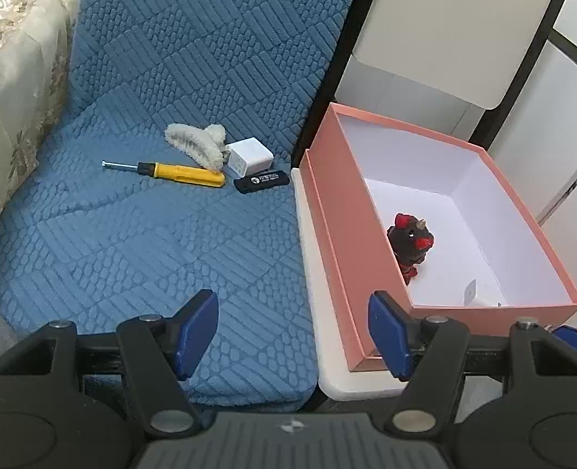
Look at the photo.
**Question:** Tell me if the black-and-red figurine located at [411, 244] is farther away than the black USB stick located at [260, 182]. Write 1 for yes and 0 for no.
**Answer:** 0

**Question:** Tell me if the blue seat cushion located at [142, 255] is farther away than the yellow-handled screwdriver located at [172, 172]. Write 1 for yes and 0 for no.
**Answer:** 0

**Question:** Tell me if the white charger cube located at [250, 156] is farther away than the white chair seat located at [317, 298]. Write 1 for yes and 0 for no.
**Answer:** 1

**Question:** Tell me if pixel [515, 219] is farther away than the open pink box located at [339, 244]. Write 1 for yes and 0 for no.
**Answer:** 1

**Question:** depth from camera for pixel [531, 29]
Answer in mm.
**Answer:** 525 mm

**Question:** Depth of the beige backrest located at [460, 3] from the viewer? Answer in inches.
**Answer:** 19.2 in

